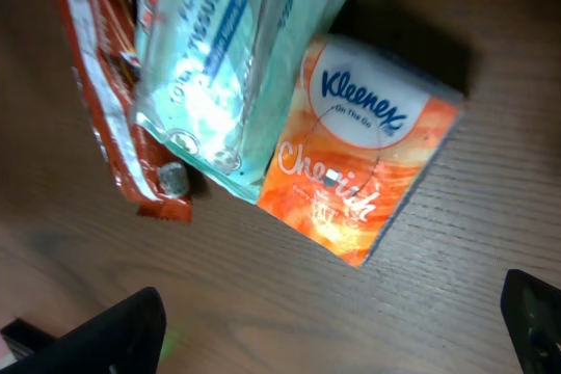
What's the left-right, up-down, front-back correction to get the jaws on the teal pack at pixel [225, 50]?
left 3 cm; up 7 cm; forward 4 cm
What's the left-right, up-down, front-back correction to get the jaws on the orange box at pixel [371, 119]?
right 1 cm; up 5 cm; forward 3 cm
